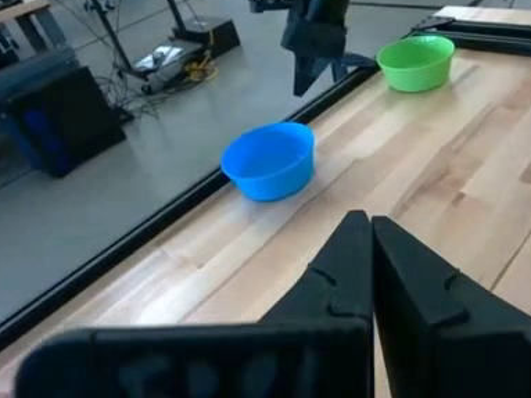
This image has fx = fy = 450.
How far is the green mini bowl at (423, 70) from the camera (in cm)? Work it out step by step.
True size ≈ 11.1 cm
Edges: (379, 64), (449, 64)
Size in the image = 449 - 379 = 70 px
Depth = focal length · true size / size in the image = 450 · 11.1 / 70 = 71.4 cm
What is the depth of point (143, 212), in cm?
206.3
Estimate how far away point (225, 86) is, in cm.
300.2
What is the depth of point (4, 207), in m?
2.382
